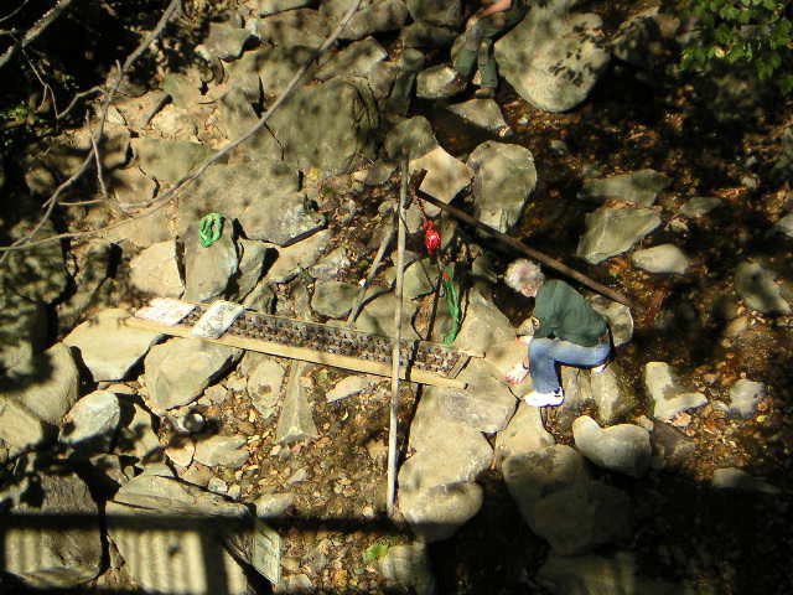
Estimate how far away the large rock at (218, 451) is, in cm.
1083.2
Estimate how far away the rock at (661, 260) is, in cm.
1150.0
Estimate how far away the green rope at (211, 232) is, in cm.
1150.0
